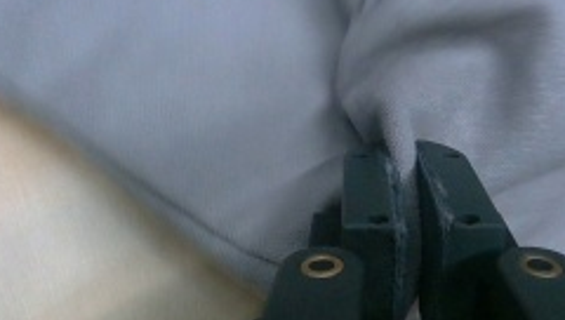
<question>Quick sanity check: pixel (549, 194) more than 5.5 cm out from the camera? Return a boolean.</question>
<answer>true</answer>
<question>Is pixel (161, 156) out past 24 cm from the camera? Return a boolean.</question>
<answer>false</answer>
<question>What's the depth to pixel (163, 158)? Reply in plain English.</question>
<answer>Somewhere near 10.7 cm.</answer>
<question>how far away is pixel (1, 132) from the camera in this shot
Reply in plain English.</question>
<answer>I'd say 12.8 cm.</answer>
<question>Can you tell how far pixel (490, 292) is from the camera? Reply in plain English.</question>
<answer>Somewhere near 6.9 cm.</answer>
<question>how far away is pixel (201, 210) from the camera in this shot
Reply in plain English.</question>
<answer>It's 10.3 cm away.</answer>
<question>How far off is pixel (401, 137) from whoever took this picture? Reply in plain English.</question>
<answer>Close to 10.2 cm.</answer>
